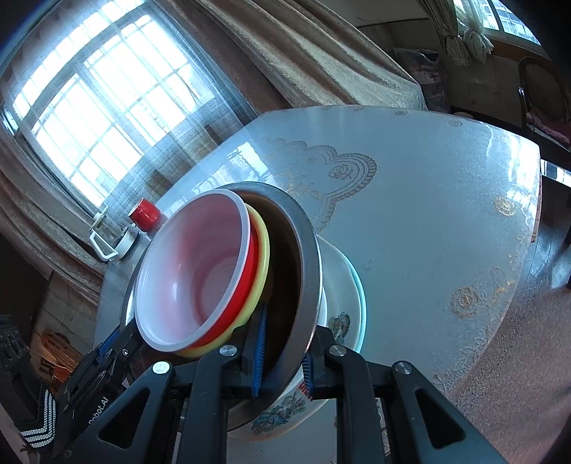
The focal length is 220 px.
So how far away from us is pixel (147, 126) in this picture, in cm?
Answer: Somewhere near 91.7 centimeters.
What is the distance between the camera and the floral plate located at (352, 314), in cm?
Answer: The depth is 13.2 centimeters.
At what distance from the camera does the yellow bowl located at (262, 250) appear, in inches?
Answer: Depth: 4.4 inches.
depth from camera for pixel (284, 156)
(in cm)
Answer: The depth is 41.5 centimeters.
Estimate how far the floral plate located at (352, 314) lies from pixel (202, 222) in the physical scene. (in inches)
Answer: It's about 5.0 inches.
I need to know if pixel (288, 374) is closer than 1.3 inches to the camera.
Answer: no
